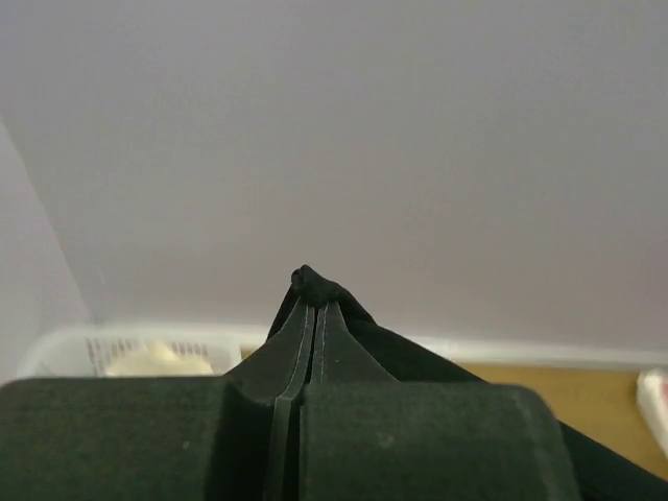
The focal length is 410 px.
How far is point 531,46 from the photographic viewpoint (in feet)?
1.358

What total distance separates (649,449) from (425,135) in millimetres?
625

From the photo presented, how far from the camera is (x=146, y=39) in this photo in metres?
0.394

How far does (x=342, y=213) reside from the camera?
553 mm

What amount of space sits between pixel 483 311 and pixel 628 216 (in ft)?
0.841

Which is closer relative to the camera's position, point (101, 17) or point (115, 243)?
point (101, 17)

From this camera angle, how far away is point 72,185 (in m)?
0.508

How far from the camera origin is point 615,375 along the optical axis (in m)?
0.749

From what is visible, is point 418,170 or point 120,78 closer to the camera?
point 120,78

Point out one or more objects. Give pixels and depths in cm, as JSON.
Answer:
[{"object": "white basket", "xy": [63, 350], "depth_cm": 53.7}, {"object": "desk", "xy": [542, 378], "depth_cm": 72.2}]

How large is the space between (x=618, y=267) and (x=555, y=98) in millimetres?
336

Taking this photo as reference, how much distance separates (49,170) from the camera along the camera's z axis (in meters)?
0.491

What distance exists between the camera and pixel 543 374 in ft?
2.387

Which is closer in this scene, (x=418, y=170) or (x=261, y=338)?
(x=418, y=170)

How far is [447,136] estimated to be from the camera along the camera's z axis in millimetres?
479

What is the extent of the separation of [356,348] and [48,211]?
23.13 inches

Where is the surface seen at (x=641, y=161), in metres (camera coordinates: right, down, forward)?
(0.384, -0.119, 0.509)

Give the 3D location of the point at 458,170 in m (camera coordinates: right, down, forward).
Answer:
(0.153, -0.106, 0.511)
